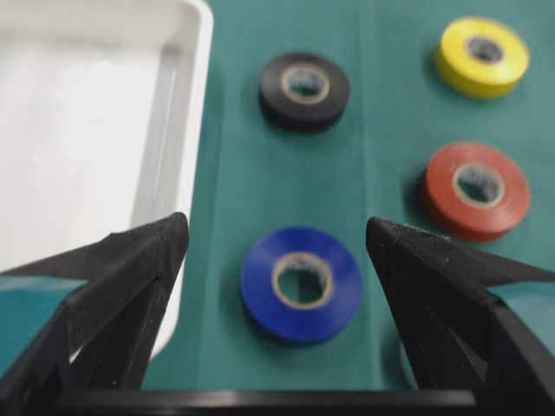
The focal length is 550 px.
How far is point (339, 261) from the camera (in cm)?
34.5
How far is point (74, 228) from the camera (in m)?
0.351
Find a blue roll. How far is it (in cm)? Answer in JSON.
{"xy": [297, 249], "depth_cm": 34.6}
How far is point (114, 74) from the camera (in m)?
0.418
